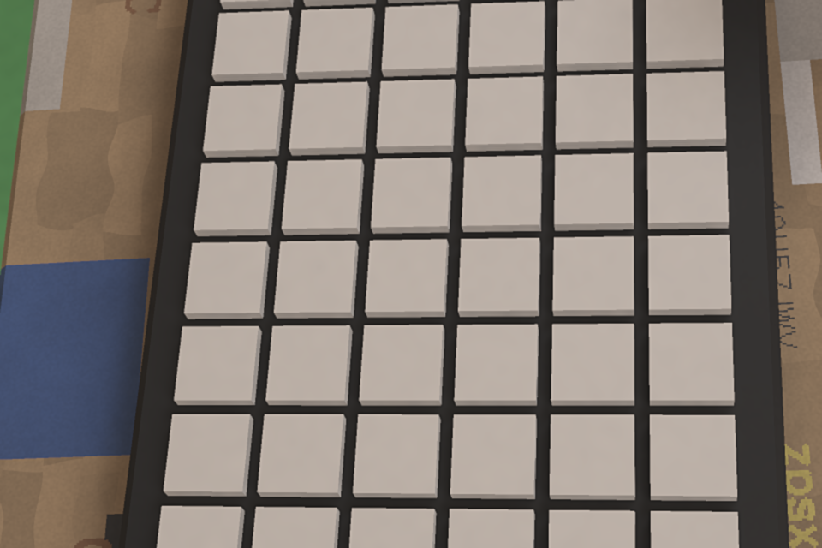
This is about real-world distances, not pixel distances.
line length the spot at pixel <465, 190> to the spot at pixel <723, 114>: 6 cm
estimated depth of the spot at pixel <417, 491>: 31 cm
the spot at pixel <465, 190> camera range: 34 cm
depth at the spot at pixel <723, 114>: 34 cm
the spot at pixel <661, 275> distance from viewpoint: 32 cm
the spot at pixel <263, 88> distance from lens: 35 cm
